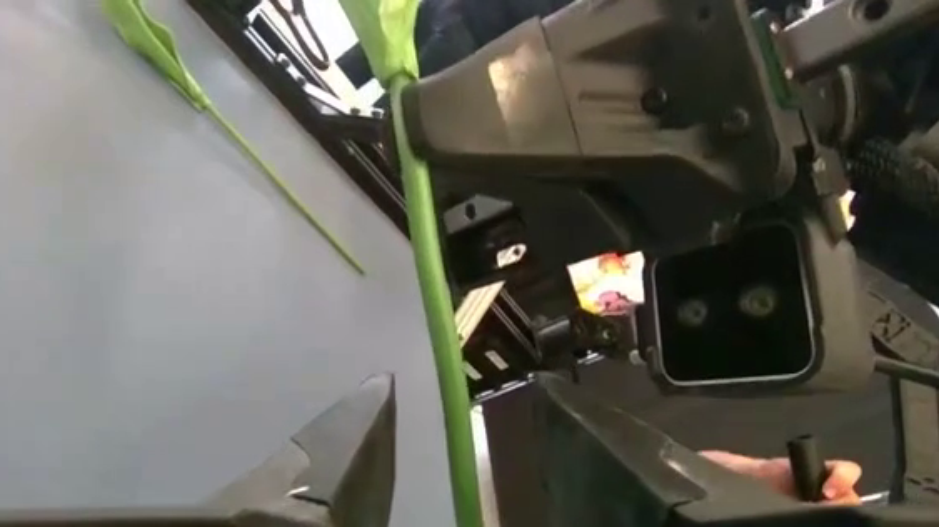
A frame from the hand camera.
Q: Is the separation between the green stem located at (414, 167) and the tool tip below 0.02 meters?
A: Nope
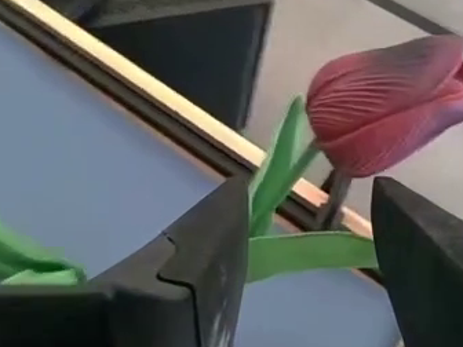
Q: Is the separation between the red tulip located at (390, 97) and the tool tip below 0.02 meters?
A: Nope
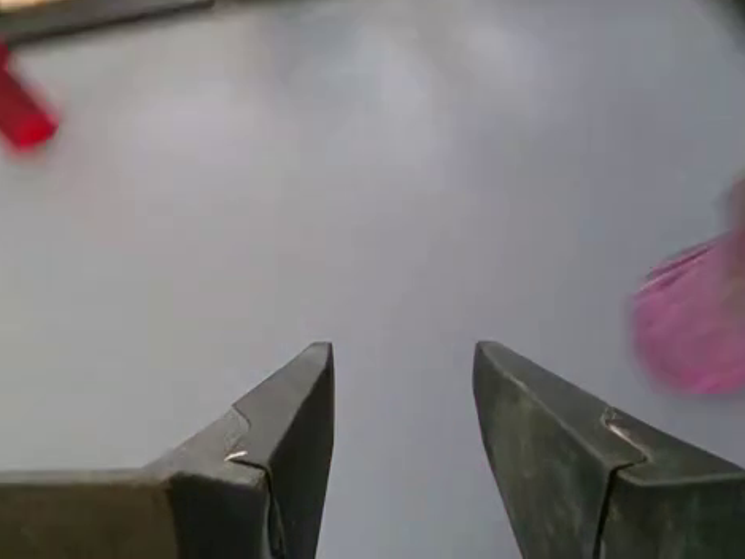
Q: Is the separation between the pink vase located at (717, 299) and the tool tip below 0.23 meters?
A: Yep
